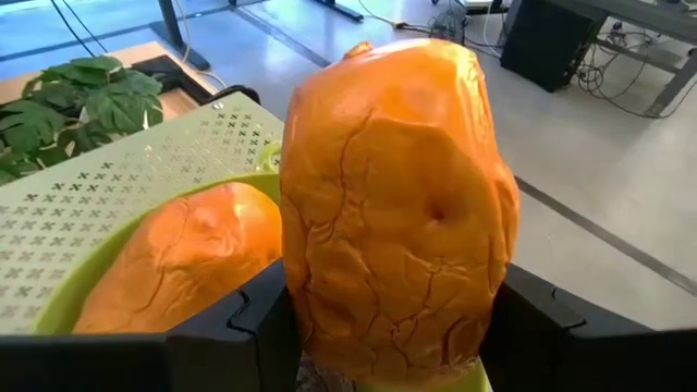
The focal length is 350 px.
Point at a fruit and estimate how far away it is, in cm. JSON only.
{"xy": [400, 191], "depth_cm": 6.7}
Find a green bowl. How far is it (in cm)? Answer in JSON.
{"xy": [57, 320], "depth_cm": 12.0}
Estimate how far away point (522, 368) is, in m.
0.070
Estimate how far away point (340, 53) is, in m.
2.519
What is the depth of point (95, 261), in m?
0.133
